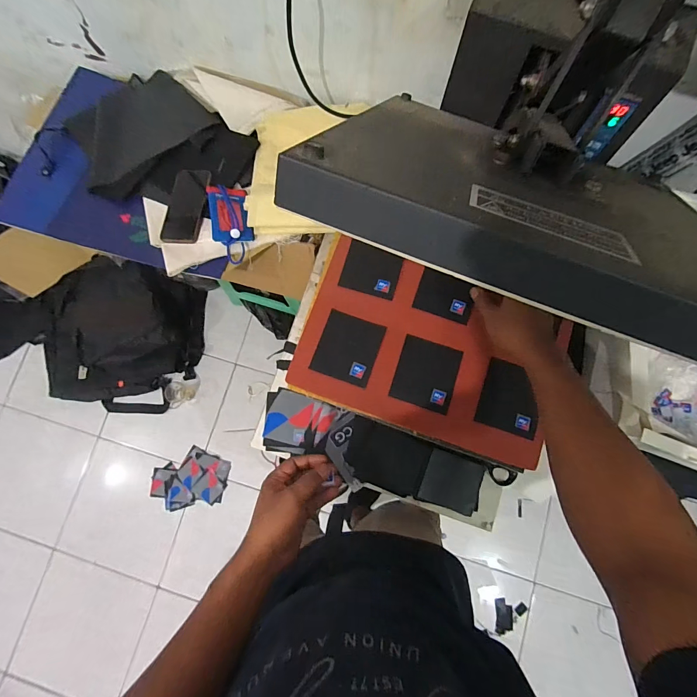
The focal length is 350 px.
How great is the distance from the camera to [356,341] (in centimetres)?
53.7

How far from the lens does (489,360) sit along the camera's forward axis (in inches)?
20.66

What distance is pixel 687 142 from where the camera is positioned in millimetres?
525

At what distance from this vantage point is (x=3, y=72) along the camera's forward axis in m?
0.948

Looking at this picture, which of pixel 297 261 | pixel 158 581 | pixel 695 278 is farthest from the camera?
pixel 158 581

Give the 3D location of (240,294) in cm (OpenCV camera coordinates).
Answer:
(-38.2, -19.2, 124.5)

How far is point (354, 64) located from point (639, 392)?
72.1cm

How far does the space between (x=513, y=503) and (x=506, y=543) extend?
0.447 ft

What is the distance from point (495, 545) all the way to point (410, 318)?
3.481 feet

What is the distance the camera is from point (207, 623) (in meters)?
0.327

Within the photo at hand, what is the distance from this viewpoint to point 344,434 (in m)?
0.650

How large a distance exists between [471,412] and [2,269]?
5.481ft

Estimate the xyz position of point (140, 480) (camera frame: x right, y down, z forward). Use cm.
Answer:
(-72.8, 46.4, 123.1)

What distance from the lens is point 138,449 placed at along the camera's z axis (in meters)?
1.239

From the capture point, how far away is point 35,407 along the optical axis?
4.350ft

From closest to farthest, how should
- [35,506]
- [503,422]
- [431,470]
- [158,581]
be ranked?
[503,422], [431,470], [158,581], [35,506]

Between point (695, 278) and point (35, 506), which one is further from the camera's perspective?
point (35, 506)

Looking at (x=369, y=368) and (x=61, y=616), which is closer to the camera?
(x=369, y=368)

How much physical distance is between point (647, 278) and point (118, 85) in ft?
3.503

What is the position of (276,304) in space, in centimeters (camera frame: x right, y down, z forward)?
(-25.8, -15.5, 125.5)

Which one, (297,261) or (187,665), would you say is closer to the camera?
(187,665)

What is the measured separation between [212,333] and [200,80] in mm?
788

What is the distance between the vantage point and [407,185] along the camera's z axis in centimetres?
24.3
